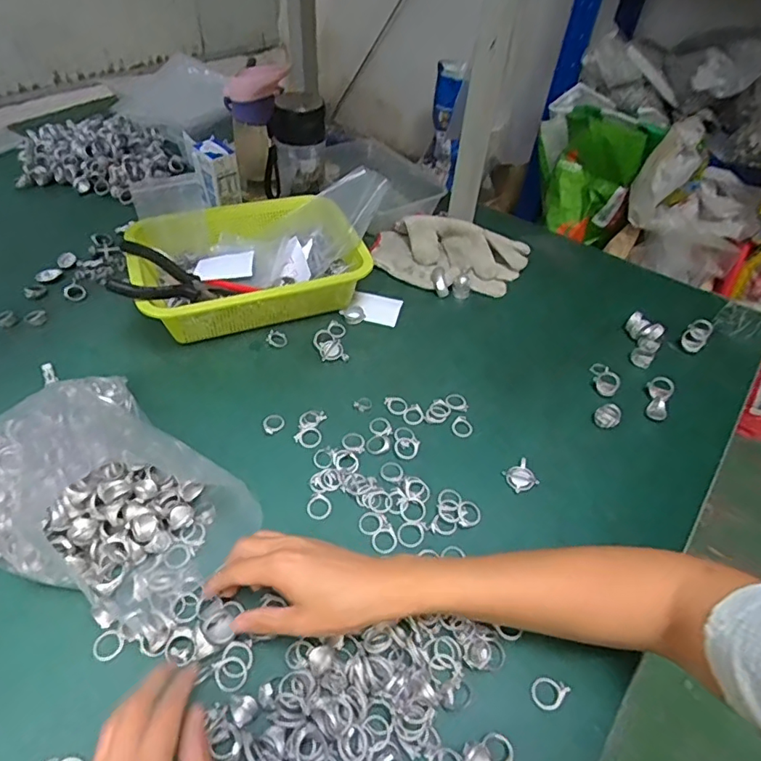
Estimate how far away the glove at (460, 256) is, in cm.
74.2
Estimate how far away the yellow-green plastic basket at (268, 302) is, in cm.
66.3
